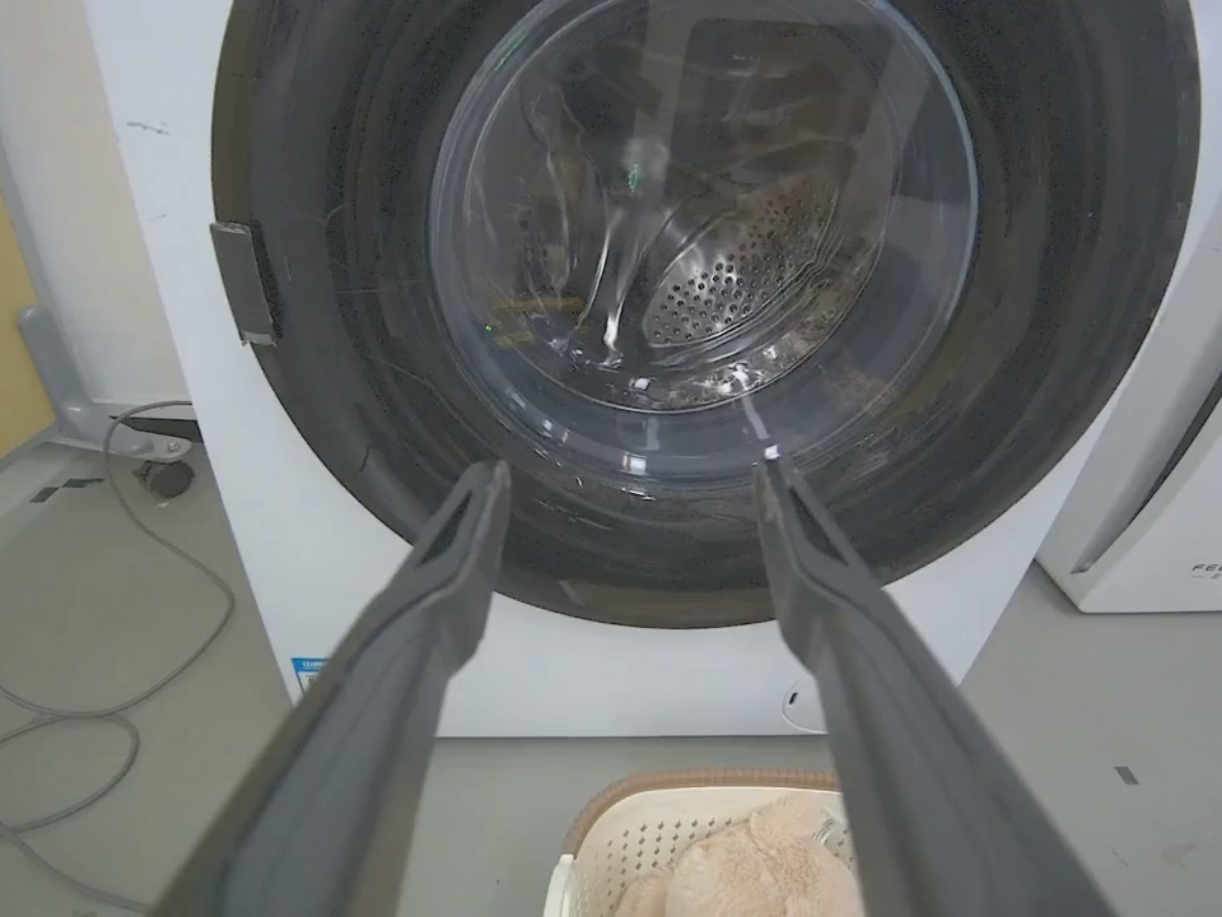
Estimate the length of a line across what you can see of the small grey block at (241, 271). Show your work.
Physical size ≈ 6.2 cm
Edge pixels: (231, 222), (257, 346)
Size in pixels = √((257 - 231)² + (346 - 222)²) = 127 px
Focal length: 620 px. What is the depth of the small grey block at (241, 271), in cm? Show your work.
Distance from the camera = focal length × physical size / size in pixels = 620 × 6.2 / 127 = 30.3 cm
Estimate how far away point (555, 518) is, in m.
0.41
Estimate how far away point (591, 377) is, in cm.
43.7
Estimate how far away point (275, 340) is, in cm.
32.7
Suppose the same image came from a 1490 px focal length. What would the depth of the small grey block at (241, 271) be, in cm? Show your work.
Distance from the camera = focal length × physical size / size in pixels = 1490 × 6.2 / 127 = 72.7 cm
